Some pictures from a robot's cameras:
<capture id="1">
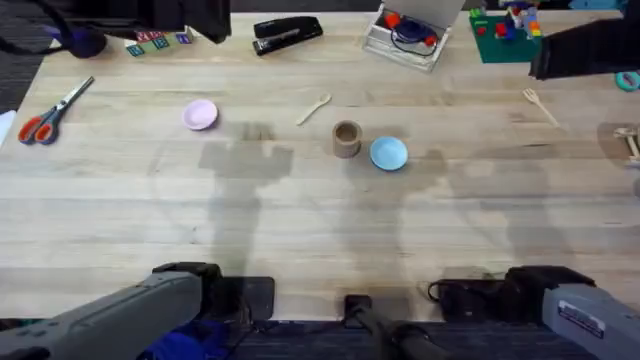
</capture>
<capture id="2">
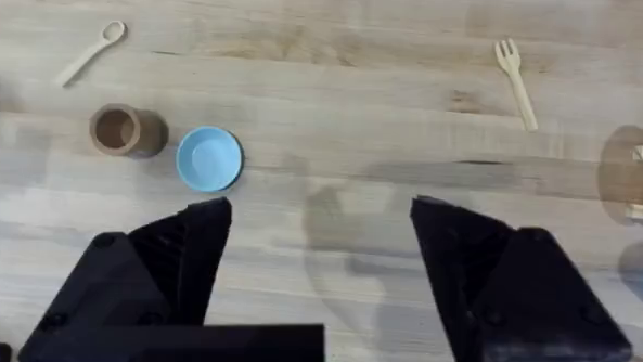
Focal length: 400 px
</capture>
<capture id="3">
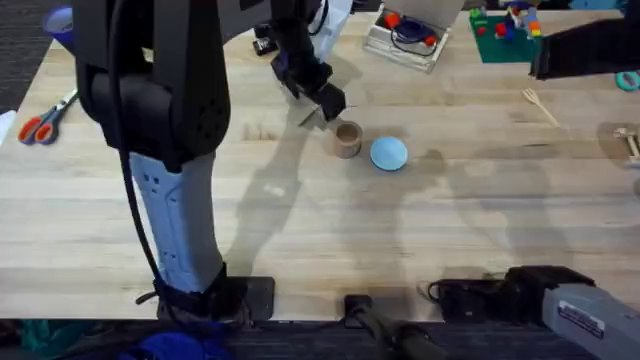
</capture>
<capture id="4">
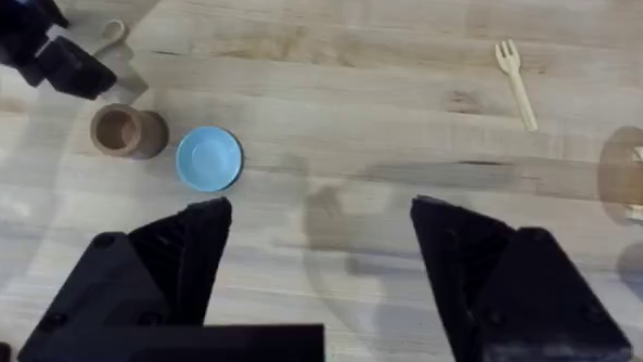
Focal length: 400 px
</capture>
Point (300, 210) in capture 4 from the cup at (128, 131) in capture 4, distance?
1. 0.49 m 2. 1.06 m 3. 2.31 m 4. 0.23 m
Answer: 4. 0.23 m
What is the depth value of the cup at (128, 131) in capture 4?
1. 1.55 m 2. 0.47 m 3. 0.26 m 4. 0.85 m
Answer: 2. 0.47 m
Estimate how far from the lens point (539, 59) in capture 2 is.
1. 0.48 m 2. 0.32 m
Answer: 1. 0.48 m
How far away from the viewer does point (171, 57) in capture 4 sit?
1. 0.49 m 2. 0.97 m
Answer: 1. 0.49 m
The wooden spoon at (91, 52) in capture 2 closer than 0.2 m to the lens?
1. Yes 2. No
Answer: 2. No
